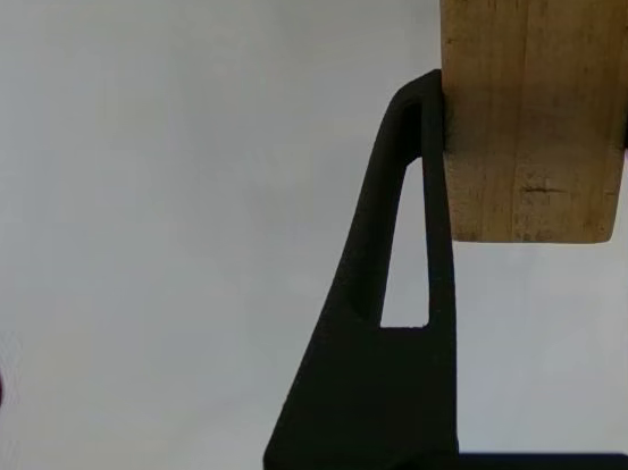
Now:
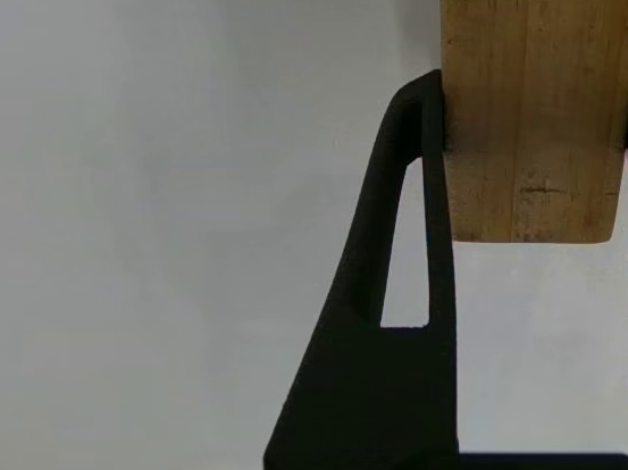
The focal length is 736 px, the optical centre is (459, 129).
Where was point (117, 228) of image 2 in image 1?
[218, 126]
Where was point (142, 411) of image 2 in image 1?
[231, 303]
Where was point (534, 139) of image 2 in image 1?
moved
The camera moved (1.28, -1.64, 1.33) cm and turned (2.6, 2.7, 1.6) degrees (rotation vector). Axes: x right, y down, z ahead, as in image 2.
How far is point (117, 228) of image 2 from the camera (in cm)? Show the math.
In image 1: (218, 126)
Lens distortion: small
With the camera's turn undone = (218, 126) rotated by (-2.6, -2.7, -1.6) degrees = (179, 167)
Disparity in x = 179 − 117 = 62 px
Pixels from centre = 179 − 459 = -280 px
Depth = (focal length × move right − pixels from centre × move ahead) / disparity = (736 × 1.28 − (-280) × 1.33) / 62 = (942.08 − (-372.4)) / 62 = 1314.48 / 62 = 21.2 cm
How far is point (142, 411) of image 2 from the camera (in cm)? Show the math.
In image 1: (231, 303)
Lens distortion: small
With the camera's turn undone = (231, 303) rotated by (-2.6, -2.7, -1.6) degrees = (195, 349)
Disparity in y = 349 − 411 = -62 px
Pixels from centre = 349 − 129 = 220 px
Depth = (focal length × move down − pixels from centre × move ahead) / disparity = (736 × (-1.64) − 220 × 1.33) / (-62) = (-1207.04 − 292.6) / (-62) = -1499.64 / (-62) = 24.2 cm
